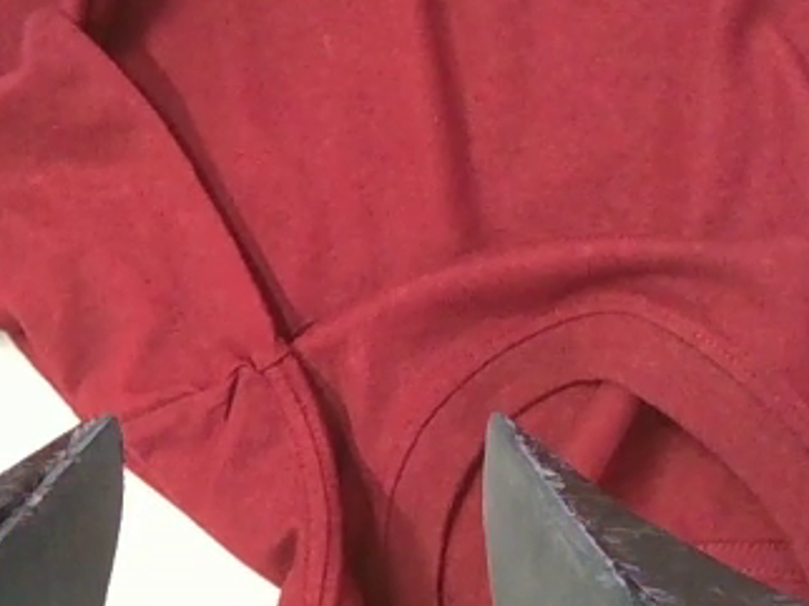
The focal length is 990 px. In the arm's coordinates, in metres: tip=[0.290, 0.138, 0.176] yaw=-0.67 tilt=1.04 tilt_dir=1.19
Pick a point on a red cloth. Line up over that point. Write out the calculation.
Red cloth: at (629, 86)
Going straight down, the gripper lands at: (562, 434)
Offset right in the picture ≈ 0.023 m
Offset up in the picture ≈ 0.103 m
Picture right, in the arm's axes = (cos(yaw), sin(yaw)) = (cos(-0.67), sin(-0.67)) = (0.784, -0.621)
Picture up, in the arm's axes = (-sin(yaw), cos(yaw)) = (0.621, 0.784)
Move = offset right × picture right + offset up × picture up = 0.023 × (0.784, -0.621) + 0.103 × (0.621, 0.784) = (0.082, 0.066) m
Goal = tip + move = (0.290, 0.138) + (0.082, 0.066) = (0.372, 0.204) m
Distance to move = √(0.082² + 0.066²) = 0.105 m
Lined up before the move (within 0.02 m)? 0.105 ≥ 0.02, so no
